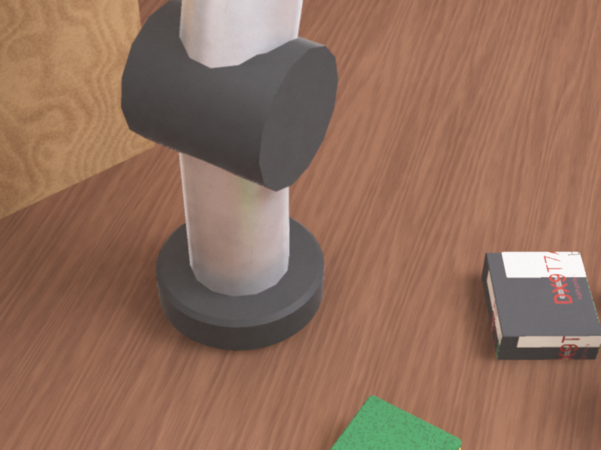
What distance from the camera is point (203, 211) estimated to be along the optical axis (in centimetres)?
73.5

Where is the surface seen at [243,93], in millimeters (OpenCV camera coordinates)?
(-36, -82, 645)

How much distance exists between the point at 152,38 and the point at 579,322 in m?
0.376

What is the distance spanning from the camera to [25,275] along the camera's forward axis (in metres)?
0.850

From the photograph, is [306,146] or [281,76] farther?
[306,146]

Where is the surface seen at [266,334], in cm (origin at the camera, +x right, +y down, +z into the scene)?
(-2.6, 8.2, 78.1)

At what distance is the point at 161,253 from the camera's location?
82.0 centimetres

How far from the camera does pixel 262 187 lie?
720 mm

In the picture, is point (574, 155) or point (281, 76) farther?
point (574, 155)

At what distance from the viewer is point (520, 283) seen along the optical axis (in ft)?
2.646

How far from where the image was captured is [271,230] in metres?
0.754

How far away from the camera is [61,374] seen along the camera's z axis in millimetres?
777

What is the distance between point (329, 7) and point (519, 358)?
0.513 metres

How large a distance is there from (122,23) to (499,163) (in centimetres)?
36.1

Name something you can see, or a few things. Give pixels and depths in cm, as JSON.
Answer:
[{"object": "box", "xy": [540, 306], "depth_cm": 78.9}]

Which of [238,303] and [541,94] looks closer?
[238,303]

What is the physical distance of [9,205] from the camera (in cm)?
89.7
